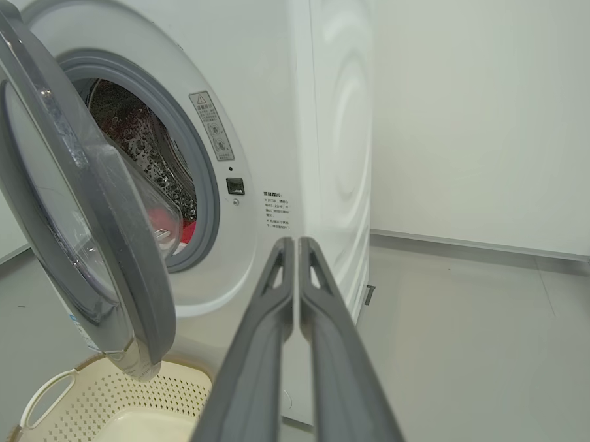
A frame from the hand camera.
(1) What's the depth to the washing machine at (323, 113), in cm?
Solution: 36.3
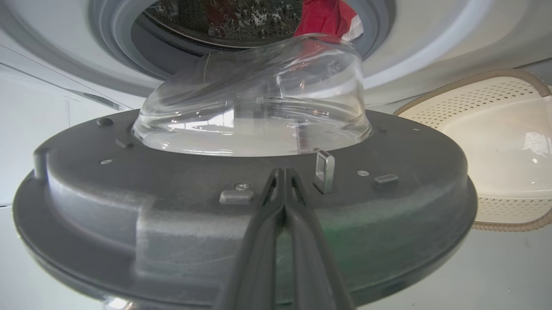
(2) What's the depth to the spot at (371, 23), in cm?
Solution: 20.4
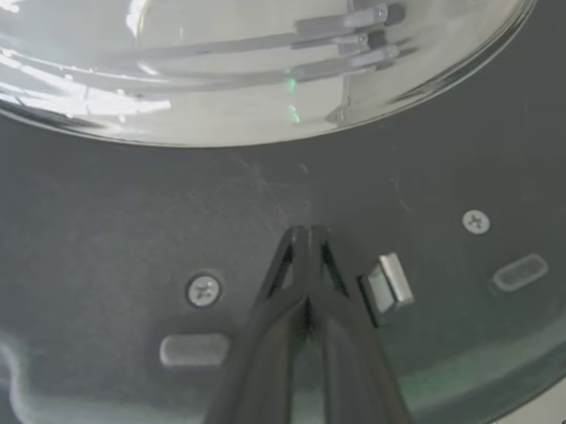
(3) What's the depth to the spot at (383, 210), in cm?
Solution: 13.4
